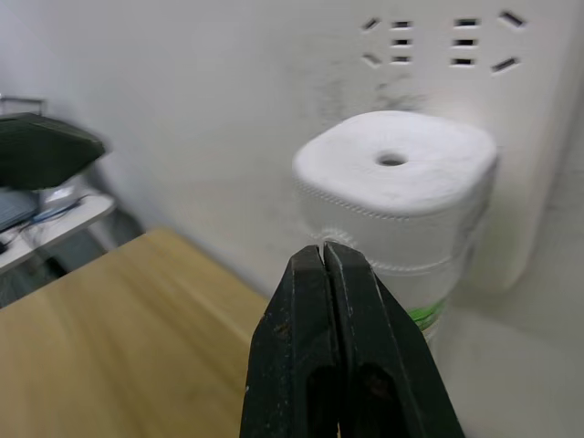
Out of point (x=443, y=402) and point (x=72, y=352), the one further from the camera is point (x=72, y=352).
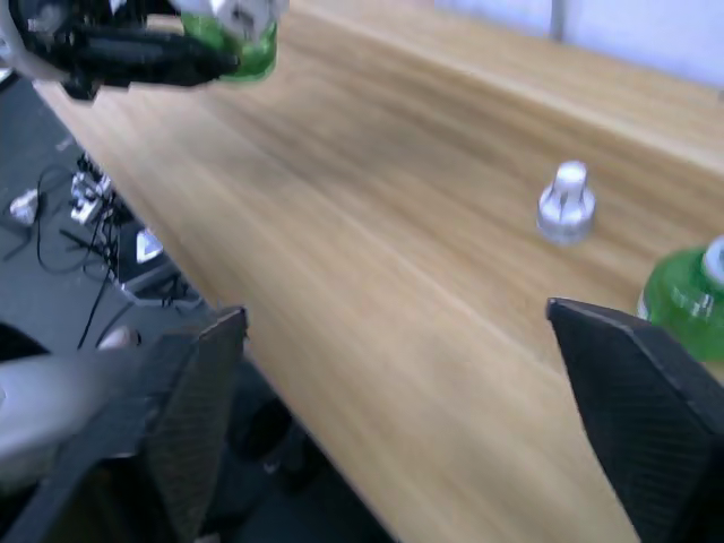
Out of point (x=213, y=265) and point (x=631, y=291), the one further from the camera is point (x=213, y=265).
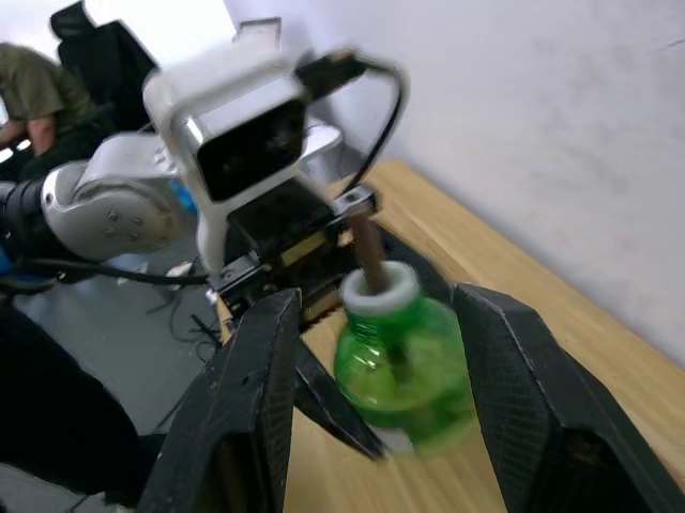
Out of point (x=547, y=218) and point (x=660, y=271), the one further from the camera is point (x=547, y=218).
